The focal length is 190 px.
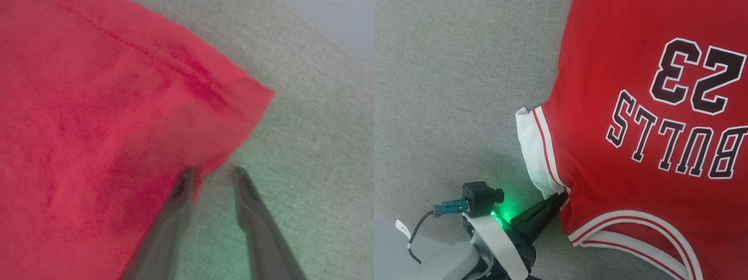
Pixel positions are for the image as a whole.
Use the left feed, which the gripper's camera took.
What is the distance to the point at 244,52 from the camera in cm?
10.2

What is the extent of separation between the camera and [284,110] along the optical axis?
10.4cm

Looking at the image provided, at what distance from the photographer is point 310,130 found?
105 millimetres

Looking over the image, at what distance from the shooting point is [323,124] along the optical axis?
0.105m

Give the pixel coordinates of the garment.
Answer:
(58,117)

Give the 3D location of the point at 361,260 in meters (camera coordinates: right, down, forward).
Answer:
(0.105, 0.073, 0.101)

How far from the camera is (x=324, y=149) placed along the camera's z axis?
0.105 metres

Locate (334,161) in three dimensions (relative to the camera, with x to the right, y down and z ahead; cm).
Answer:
(8.8, 1.3, 10.5)

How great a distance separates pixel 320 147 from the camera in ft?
0.345

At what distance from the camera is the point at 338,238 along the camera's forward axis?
10.2 cm

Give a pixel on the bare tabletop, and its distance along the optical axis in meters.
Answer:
(330, 136), 0.106 meters

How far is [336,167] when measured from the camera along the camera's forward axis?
0.105 metres

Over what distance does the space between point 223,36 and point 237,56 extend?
13 millimetres
